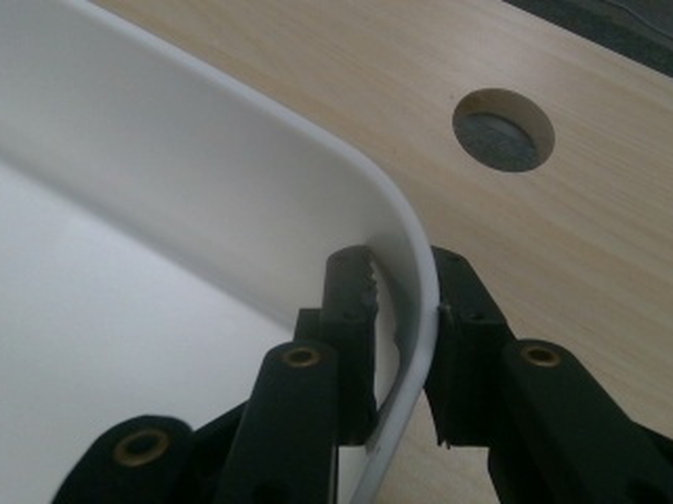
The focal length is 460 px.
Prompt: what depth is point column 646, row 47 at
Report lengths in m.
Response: Along the camera's viewing axis, point column 646, row 47 is 1.120 metres out.

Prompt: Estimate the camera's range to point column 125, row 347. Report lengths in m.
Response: Seen from the camera, point column 125, row 347 lies at a depth of 0.165 metres.

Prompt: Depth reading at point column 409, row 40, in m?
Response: By my estimate, point column 409, row 40 is 0.233 metres from the camera.

